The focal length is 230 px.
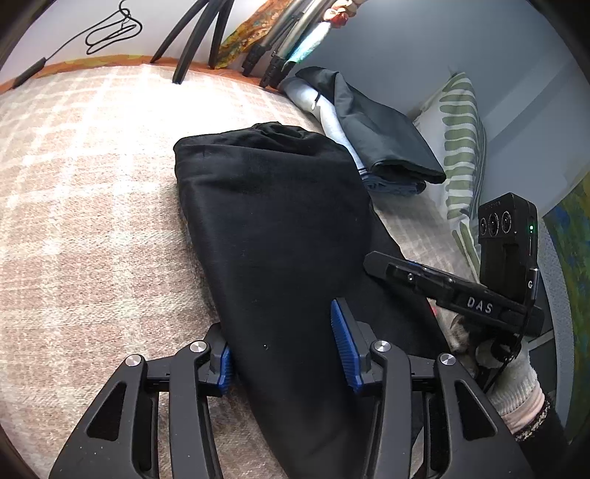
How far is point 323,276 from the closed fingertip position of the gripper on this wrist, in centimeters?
2.5

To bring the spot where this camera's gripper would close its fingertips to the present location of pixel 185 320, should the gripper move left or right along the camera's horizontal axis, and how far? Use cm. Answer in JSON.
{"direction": "left", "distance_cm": 5.2}

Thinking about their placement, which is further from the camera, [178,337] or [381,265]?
[381,265]

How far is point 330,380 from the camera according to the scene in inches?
4.02

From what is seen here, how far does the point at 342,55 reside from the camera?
348 millimetres

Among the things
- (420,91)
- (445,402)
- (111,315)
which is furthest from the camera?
(420,91)

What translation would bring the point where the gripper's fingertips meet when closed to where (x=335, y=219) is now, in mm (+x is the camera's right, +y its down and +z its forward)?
(31, -52, 28)

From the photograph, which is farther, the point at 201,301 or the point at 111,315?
the point at 201,301

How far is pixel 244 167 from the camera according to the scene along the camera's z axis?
0.129m

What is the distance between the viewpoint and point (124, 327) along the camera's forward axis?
7.8 centimetres

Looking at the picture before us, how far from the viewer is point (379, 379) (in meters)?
0.063

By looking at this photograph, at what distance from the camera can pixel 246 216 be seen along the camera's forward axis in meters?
0.120

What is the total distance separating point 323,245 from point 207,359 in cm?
9.7

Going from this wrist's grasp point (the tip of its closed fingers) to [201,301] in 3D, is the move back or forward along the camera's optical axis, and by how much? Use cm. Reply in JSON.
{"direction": "back", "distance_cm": 2.3}

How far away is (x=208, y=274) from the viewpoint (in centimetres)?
9.8

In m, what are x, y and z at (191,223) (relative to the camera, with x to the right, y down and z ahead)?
(-0.051, -0.011, 0.106)

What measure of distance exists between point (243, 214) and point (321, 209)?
0.059 meters

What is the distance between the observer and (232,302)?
9.4cm

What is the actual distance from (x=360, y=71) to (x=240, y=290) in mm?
553

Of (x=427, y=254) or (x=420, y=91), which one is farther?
(x=420, y=91)

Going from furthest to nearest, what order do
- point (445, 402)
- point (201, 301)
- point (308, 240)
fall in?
point (308, 240) > point (201, 301) > point (445, 402)

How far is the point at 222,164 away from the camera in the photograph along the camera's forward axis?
0.400 ft

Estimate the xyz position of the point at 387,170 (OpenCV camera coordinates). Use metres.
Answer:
(0.121, -0.093, 0.256)

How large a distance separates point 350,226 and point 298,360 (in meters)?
0.104

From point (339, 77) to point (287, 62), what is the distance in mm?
82

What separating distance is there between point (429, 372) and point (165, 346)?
0.112 meters

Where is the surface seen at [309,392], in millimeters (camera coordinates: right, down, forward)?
(9, 72, 93)
